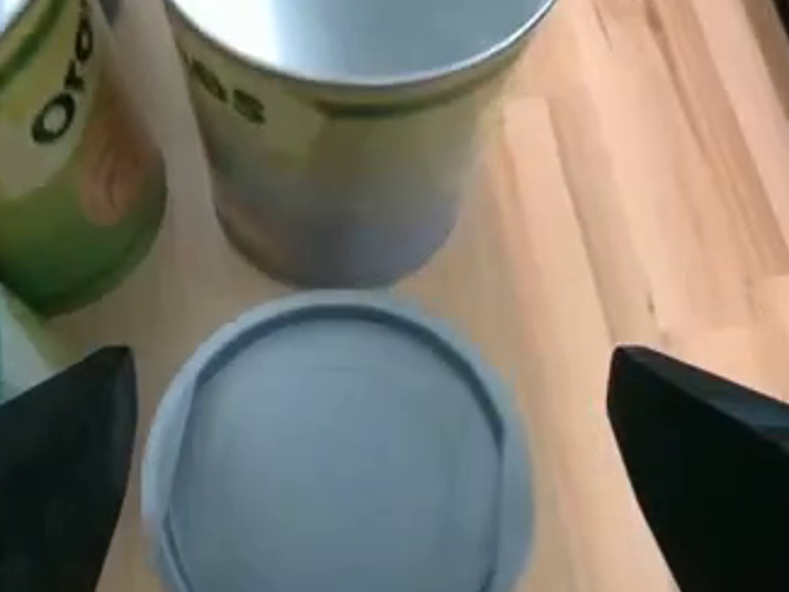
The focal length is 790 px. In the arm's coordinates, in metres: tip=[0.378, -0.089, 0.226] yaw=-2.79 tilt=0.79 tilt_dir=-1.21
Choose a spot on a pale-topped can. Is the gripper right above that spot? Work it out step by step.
Pale-topped can: pixel (328, 459)
Spot straight below the gripper: (376, 409)
Gap right in the image ≈ -0.008 m
Gap up in the image ≈ -0.008 m
Image right, in the arm's axes = (cos(yaw), sin(yaw)) = (cos(-2.79), sin(-2.79)) = (-0.939, -0.344)
Image up, in the arm's axes = (-sin(yaw), cos(yaw)) = (0.344, -0.939)
Move = gap right · image right + gap up · image up = -0.008 · (-0.939, -0.344) + (-0.008) · (0.344, -0.939) = (0.005, 0.010) m
Target = tip + move = (0.378, -0.089) + (0.005, 0.010) = (0.383, -0.079) m
Length of the move = √(0.005² + 0.010²) = 0.011 m
Lined up (within 0.02 m)? 0.011 < 0.02, so yes
